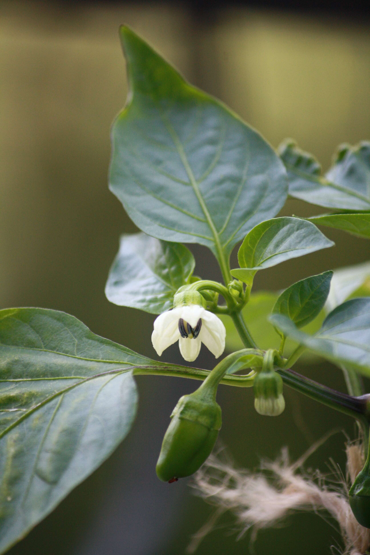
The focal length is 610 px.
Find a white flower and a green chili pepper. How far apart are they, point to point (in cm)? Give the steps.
White flower: pixel (189, 331), depth ≈ 15.4 cm
Green chili pepper: pixel (197, 423), depth ≈ 13.8 cm
Offset in the image plane ≈ 2.0 cm
Depth offset = 15.4 − 13.8 = 1.6 cm
Total distance = √(offset in the image plane² + depth offset²) = √(2.0² + 1.6²) = 2.6 cm
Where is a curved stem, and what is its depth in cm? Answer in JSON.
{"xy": [226, 367], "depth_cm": 14.3}
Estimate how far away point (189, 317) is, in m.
0.15
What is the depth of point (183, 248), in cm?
18.5
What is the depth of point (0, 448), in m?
0.15
